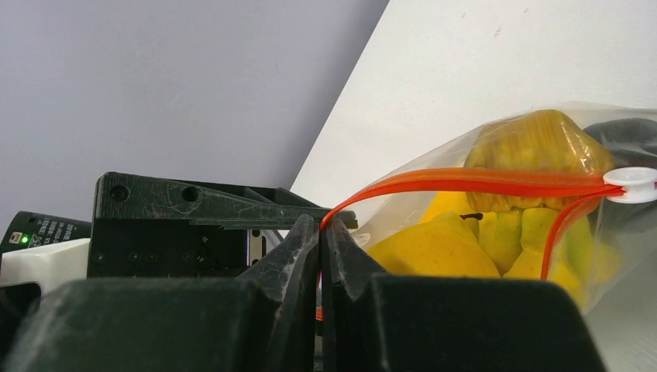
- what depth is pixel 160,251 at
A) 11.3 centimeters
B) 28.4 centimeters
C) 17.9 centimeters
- C
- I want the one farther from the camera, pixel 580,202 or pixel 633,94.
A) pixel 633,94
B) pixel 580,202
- A
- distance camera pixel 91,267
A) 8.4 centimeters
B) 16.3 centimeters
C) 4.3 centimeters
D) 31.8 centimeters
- B
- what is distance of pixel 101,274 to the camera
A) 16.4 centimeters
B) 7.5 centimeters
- A
